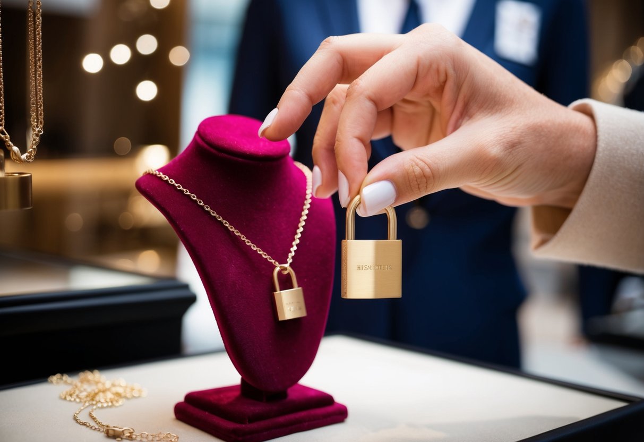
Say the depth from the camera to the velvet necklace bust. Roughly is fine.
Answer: 494 mm
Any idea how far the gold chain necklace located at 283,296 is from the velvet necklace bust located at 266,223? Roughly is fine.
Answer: 38 mm
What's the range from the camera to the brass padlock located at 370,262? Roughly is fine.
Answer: 452 mm
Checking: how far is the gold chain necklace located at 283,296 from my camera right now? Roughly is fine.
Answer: 477 mm
